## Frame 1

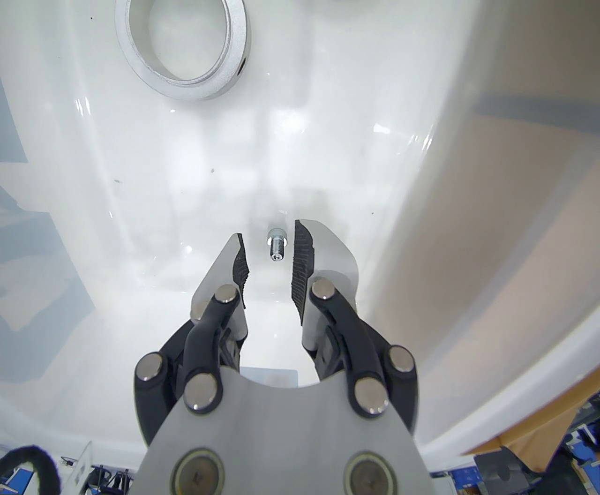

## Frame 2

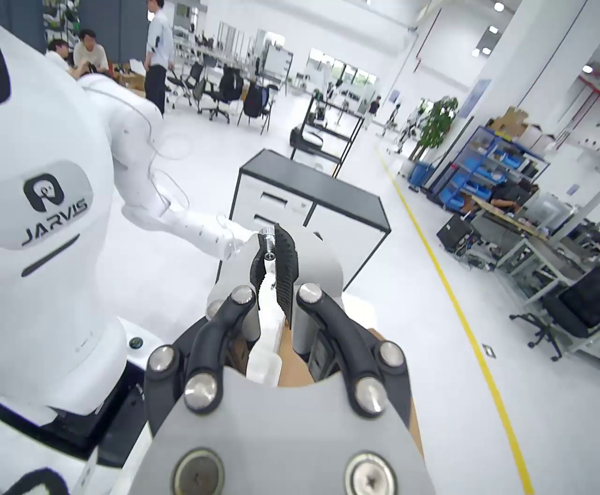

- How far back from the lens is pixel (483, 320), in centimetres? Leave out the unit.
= 231.9
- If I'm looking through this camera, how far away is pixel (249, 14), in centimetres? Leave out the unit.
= 563.2
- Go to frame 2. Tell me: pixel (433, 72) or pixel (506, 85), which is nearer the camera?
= pixel (506, 85)
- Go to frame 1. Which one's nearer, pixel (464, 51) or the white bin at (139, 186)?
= pixel (464, 51)
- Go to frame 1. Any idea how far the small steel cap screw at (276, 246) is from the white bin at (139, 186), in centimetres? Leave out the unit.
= 8.1
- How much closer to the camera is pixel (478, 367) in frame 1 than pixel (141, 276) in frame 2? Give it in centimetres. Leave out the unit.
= 138.4
